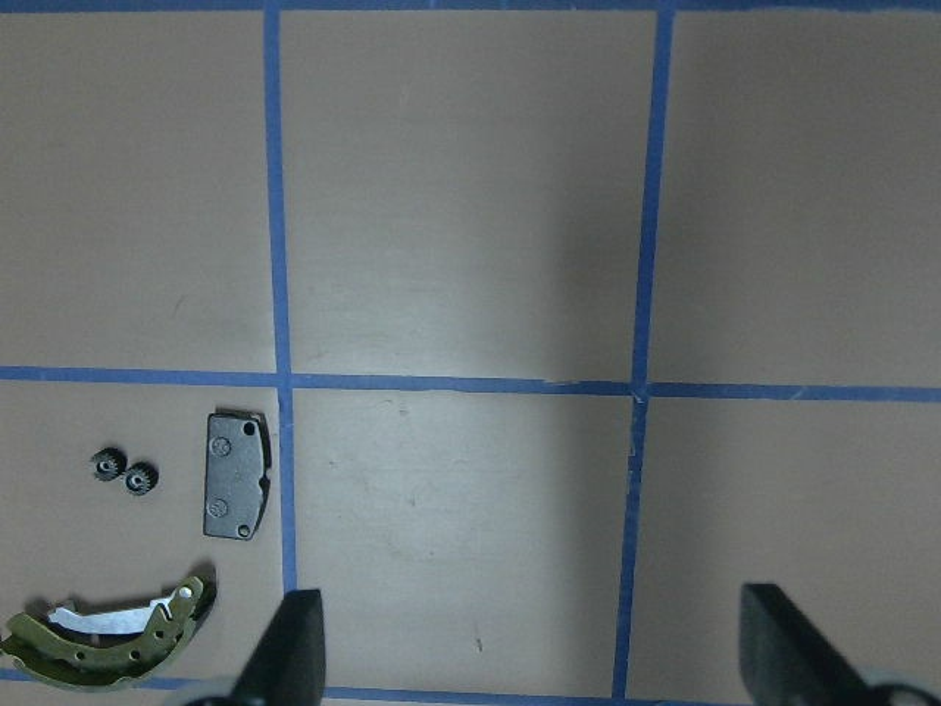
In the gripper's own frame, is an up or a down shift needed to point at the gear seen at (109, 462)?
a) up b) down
b
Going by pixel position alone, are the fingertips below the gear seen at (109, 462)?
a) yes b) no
a
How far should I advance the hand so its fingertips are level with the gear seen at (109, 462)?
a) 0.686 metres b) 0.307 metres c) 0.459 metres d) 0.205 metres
b
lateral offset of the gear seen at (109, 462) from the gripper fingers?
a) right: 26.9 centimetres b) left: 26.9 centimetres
b
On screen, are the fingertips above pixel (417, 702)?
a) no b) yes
b
